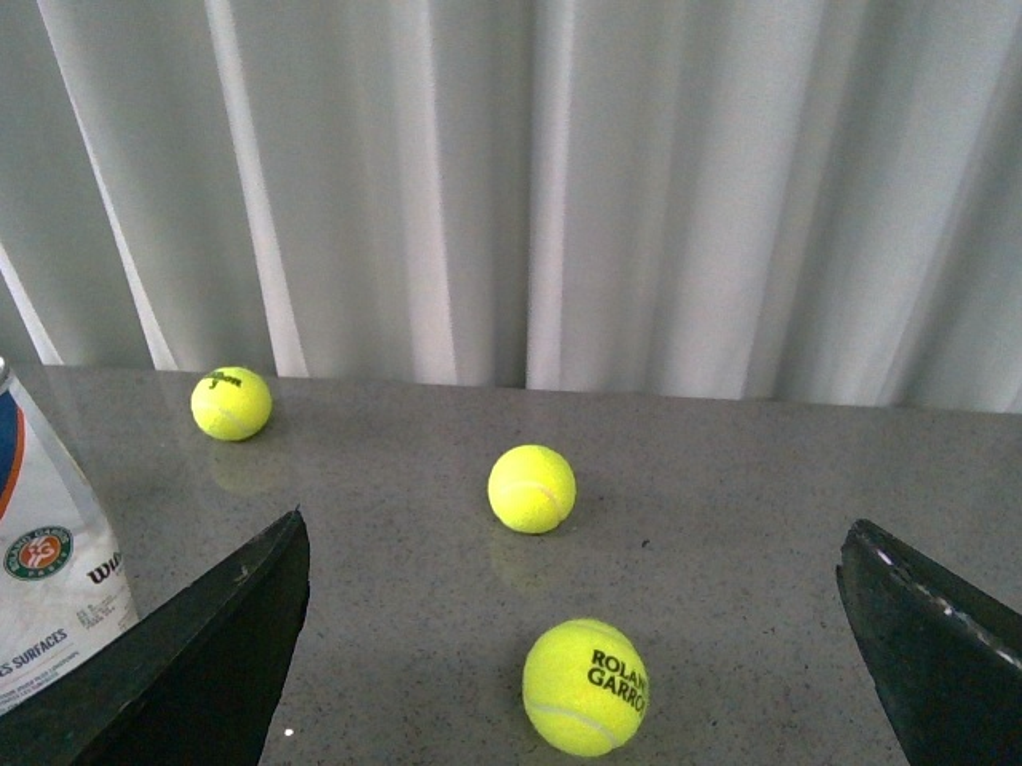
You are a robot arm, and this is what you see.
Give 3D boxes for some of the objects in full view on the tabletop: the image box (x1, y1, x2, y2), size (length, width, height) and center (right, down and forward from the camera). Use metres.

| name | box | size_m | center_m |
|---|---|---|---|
| yellow tennis ball | [522, 619, 650, 756] | [0.056, 0.055, 0.064] | [0.038, 0.170, 0.333] |

